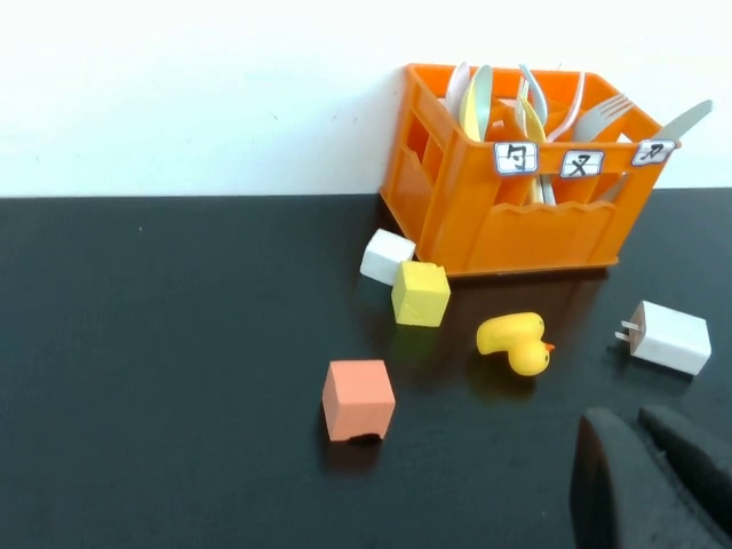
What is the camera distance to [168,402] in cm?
44.3

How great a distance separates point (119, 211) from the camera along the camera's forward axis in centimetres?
58.5

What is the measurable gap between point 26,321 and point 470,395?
1.022 feet

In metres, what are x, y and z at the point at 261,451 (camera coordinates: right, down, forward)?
(-0.062, 0.104, 0.428)

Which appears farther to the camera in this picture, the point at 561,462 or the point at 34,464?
the point at 561,462

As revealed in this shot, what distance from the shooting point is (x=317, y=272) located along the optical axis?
0.57 meters

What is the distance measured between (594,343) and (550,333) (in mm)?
37

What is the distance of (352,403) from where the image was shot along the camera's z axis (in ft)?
1.39

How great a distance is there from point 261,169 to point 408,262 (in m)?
0.17

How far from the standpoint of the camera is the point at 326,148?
25.05 inches

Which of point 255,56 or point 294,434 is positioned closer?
point 294,434

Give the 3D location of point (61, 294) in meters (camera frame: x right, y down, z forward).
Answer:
(-0.214, 0.008, 0.497)

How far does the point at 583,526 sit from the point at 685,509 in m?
0.03

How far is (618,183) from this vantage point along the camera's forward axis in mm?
599

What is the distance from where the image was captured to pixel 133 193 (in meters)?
0.60

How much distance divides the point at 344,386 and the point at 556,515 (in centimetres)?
15.5

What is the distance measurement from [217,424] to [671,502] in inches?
15.07

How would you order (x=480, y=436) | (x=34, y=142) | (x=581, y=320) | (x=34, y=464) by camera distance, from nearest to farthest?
(x=34, y=464) < (x=480, y=436) < (x=34, y=142) < (x=581, y=320)

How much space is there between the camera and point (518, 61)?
0.64 meters

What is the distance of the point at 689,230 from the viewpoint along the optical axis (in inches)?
29.87

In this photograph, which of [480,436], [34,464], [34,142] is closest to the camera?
[34,464]

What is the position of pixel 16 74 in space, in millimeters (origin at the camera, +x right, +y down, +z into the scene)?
(-253, -153, 511)

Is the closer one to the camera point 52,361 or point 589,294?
point 52,361
